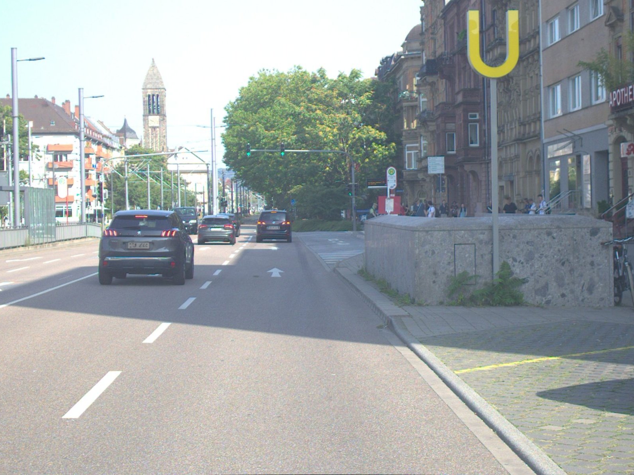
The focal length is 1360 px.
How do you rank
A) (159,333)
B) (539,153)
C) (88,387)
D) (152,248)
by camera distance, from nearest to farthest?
(88,387) → (159,333) → (152,248) → (539,153)

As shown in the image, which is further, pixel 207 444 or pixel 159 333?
pixel 159 333

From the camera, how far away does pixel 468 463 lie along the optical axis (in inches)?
326

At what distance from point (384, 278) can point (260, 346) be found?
13003mm

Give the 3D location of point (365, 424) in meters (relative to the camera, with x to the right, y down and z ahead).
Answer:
(0.35, 1.34, 9.78)

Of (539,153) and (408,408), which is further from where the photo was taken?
(539,153)

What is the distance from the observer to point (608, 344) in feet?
50.6

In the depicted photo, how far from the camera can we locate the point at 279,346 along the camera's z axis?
613 inches

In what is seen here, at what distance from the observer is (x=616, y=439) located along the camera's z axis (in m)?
8.84

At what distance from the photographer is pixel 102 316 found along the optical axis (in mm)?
19689

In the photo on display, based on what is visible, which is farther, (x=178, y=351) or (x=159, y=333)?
(x=159, y=333)

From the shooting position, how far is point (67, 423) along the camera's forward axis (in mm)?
9732

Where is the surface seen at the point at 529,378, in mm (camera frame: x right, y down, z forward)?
(1913, 1261, 12208)

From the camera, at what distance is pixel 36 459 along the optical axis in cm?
828

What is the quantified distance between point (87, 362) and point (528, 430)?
5712 millimetres

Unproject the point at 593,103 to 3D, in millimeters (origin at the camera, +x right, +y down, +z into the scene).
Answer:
(11813, -5673, 57916)

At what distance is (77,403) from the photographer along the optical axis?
10755 mm

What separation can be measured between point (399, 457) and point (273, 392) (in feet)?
10.1

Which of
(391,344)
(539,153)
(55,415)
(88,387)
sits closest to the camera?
(55,415)

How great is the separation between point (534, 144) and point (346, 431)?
62554 mm

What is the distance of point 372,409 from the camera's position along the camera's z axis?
34.4 ft

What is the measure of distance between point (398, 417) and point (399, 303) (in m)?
11.1

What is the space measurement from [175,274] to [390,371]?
15958 mm
